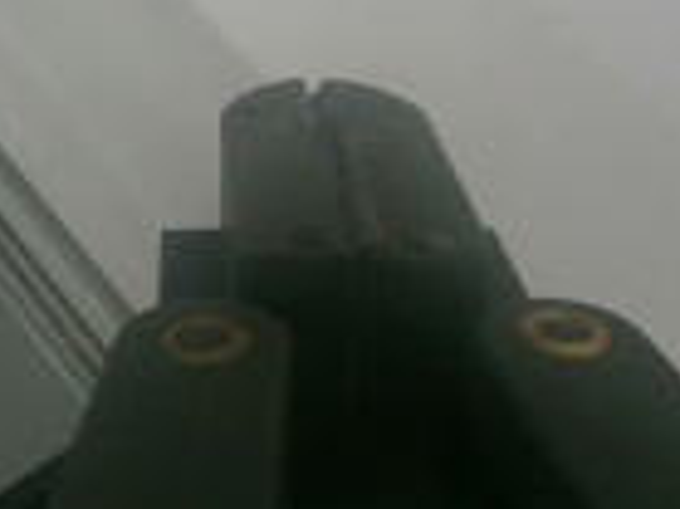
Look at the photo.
What's the distance from my viewpoint to the point at (x=2, y=7)?
Options: 40 millimeters | 19 millimeters | 169 millimeters | 82 millimeters
169 millimeters
Of the point at (x=139, y=418) and the point at (x=2, y=418), which has the smaller depth?
Options: the point at (x=2, y=418) | the point at (x=139, y=418)
the point at (x=139, y=418)
depth of the point at (x=354, y=359)
Options: 135 millimeters | 85 millimeters
85 millimeters
What's the as-the-crow-flies distance from the point at (x=2, y=418) to the point at (x=354, y=359)?
Options: 180 millimeters | 94 millimeters
94 millimeters
